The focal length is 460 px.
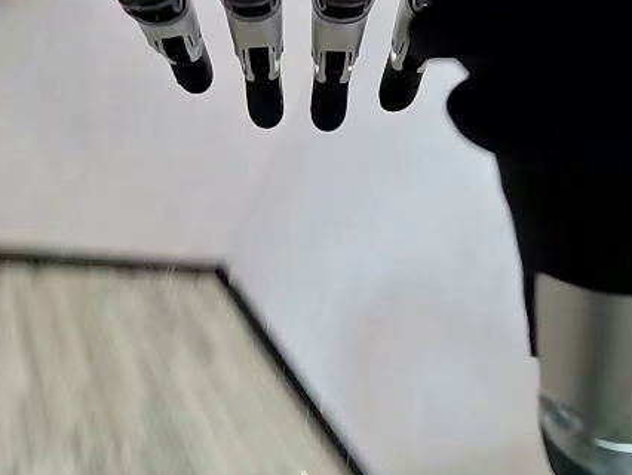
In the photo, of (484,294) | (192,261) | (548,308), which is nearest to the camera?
(548,308)

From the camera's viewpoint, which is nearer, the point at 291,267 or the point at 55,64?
the point at 55,64

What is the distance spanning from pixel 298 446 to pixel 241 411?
0.443 feet

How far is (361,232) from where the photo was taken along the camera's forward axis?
97.8 centimetres

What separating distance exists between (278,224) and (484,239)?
536 mm

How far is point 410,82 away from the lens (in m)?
0.174

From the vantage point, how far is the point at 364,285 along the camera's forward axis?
3.086 feet

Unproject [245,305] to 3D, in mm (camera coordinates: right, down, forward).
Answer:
(-181, 173, 1190)

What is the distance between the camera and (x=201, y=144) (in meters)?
1.046

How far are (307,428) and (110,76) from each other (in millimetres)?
798

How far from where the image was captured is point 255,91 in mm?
191

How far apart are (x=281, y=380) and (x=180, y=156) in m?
0.554

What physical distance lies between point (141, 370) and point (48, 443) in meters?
0.220

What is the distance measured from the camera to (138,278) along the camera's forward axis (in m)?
1.117

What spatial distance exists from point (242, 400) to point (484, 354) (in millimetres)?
500

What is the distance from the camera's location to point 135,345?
0.939m

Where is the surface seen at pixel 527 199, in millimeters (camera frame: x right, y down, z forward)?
(42, -8, 93)

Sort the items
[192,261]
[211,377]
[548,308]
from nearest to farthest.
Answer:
[548,308]
[211,377]
[192,261]

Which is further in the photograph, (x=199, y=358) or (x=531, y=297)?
(x=199, y=358)

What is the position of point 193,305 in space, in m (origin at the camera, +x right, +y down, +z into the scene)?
(-0.302, 0.166, 1.143)

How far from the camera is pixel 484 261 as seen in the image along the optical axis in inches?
30.74

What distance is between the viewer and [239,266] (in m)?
1.237
